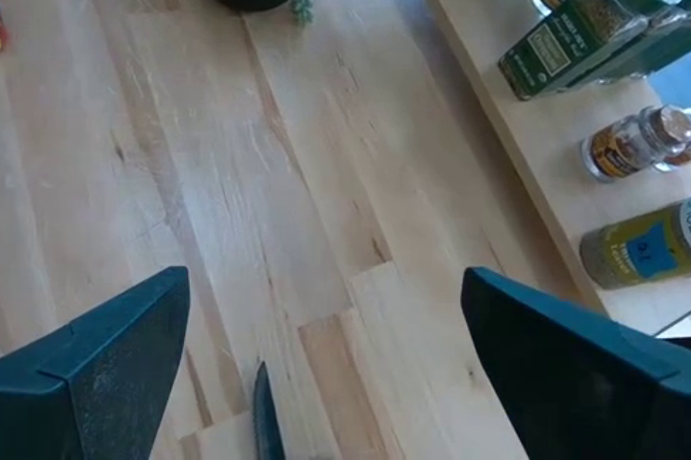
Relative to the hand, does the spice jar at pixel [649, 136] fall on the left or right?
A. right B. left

A.

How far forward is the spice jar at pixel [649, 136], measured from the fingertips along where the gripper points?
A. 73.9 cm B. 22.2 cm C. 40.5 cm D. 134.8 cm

B.

